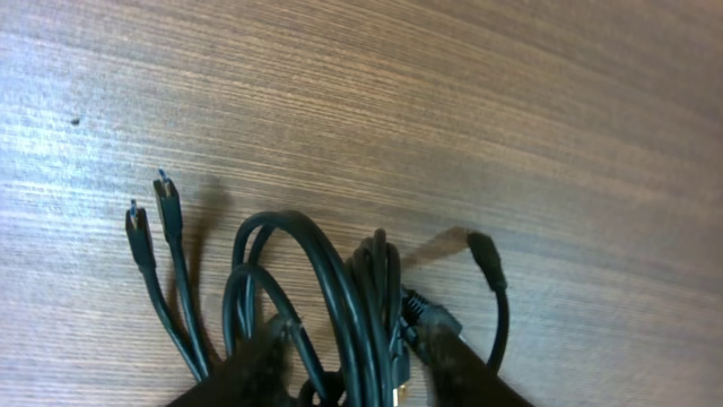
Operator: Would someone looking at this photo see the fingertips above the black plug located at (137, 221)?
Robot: No.
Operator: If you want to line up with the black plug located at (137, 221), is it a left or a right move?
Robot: The black plug located at (137, 221) is positioned to the gripper's left.
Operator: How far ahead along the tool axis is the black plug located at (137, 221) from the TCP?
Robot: Only counting the approach direction, the black plug located at (137, 221) is forward of the fingertip plane by 8.0 cm.
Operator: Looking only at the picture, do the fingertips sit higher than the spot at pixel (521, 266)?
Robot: No.
